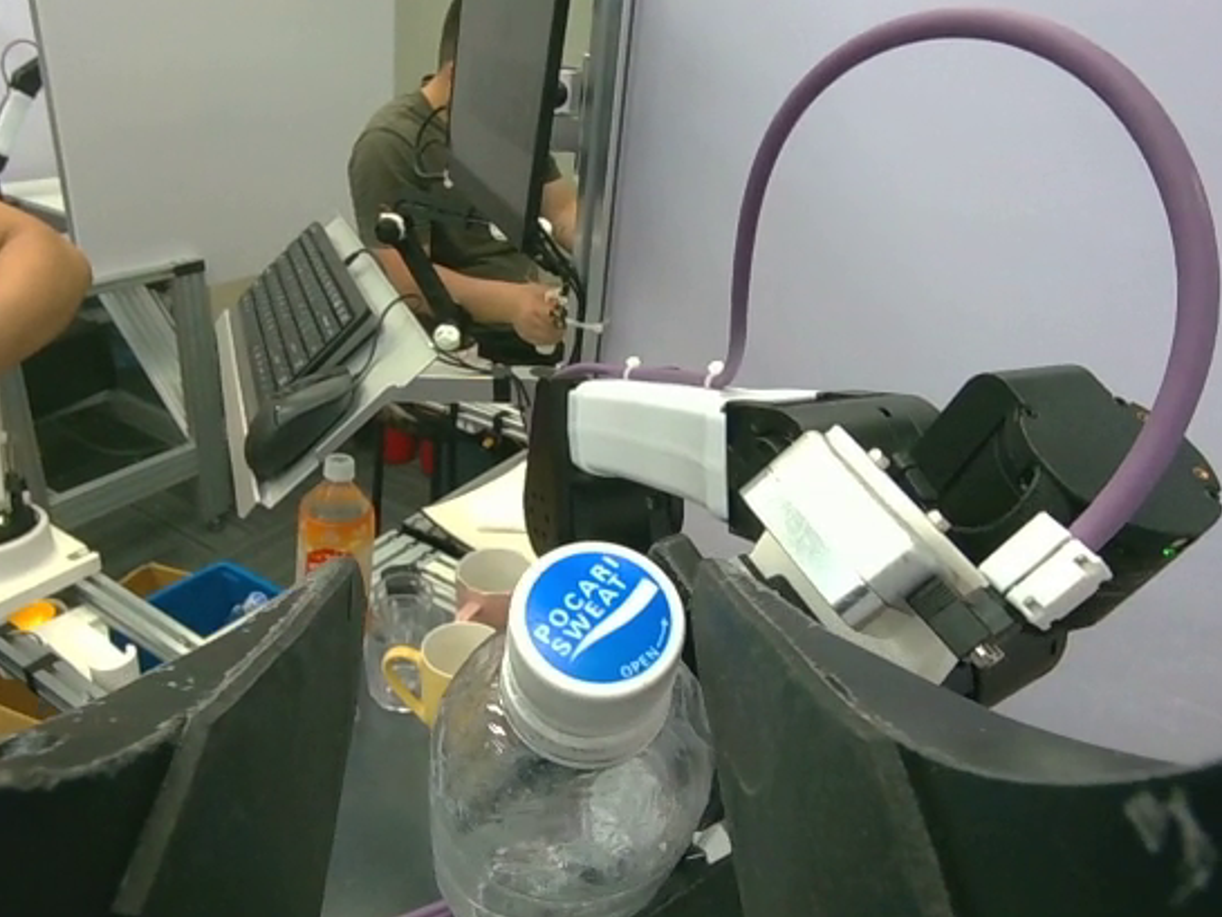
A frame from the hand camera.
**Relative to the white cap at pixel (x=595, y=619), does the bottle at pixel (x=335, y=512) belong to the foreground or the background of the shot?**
The background

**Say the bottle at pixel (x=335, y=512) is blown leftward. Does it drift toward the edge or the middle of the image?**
The edge

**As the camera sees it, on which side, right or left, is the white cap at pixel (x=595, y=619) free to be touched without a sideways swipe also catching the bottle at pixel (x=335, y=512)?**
Right

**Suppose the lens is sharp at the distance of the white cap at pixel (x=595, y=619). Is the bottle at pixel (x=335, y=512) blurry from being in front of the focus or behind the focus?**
Behind the focus

